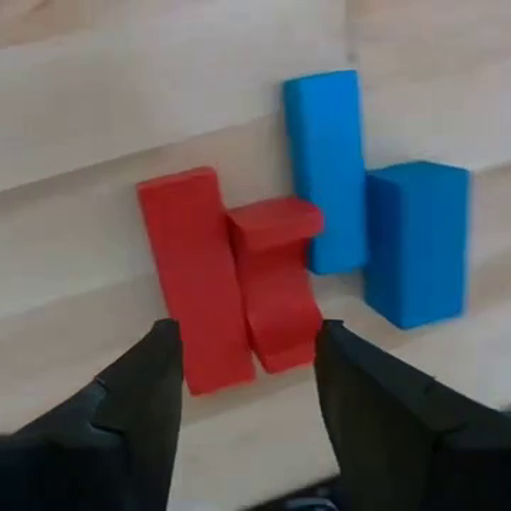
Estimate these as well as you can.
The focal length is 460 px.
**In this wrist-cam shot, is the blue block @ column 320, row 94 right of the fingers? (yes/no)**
yes

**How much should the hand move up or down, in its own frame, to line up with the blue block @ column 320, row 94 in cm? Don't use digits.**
up: five centimetres

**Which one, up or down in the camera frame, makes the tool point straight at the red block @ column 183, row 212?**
up

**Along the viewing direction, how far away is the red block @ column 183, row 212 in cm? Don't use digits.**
seventeen centimetres

